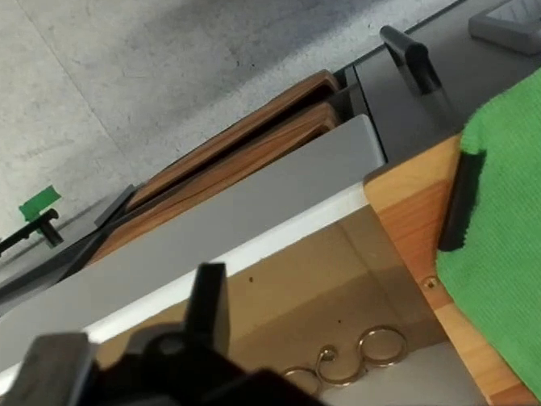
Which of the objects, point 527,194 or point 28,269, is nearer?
point 527,194

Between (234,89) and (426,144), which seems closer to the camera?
(426,144)

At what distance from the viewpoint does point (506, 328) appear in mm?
299

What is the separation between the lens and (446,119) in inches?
13.17

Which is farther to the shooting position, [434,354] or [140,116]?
[140,116]

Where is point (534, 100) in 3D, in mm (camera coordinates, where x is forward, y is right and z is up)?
(262, 119, 46)

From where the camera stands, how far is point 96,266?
51.0 centimetres

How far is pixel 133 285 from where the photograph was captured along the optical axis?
383 millimetres

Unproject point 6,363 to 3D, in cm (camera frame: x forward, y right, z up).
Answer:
(39.2, -17.2, -10.5)

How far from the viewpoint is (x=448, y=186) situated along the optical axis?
0.918 ft

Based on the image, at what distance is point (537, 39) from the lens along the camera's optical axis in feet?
1.242

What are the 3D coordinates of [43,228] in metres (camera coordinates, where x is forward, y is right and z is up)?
(0.805, -0.301, -0.035)

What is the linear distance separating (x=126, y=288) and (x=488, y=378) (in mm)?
227

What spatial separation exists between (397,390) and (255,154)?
290 mm

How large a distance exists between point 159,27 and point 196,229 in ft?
1.691

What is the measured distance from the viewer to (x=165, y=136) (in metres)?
0.905

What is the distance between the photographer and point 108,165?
36.72 inches

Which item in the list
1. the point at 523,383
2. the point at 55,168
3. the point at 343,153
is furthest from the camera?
the point at 55,168

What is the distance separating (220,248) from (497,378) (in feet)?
0.557

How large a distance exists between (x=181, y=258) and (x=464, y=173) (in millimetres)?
184

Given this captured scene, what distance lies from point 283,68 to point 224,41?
0.091 metres

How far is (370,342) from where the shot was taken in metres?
0.427

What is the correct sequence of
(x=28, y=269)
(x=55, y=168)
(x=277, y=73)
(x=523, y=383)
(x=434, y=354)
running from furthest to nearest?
1. (x=55, y=168)
2. (x=277, y=73)
3. (x=28, y=269)
4. (x=434, y=354)
5. (x=523, y=383)
